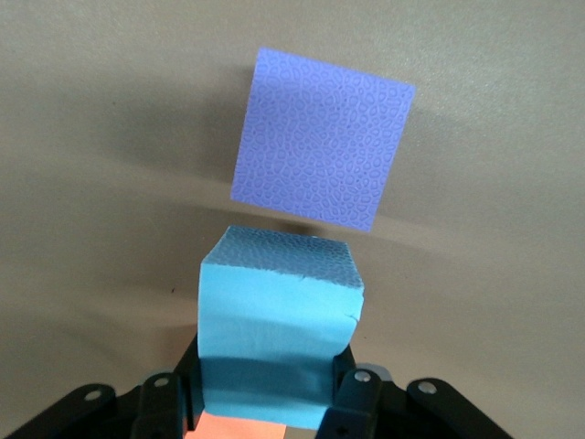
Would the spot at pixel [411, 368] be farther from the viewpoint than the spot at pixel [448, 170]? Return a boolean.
true
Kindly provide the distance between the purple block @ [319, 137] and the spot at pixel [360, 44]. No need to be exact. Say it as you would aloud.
three inches
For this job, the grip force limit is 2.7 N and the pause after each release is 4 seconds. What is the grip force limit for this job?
The grip force limit is 2.7 N.
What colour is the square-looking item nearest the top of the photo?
It is purple.
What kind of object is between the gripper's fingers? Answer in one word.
Block
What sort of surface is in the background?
A plain greyish-beige surface
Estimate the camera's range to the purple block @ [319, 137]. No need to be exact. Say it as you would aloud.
five inches
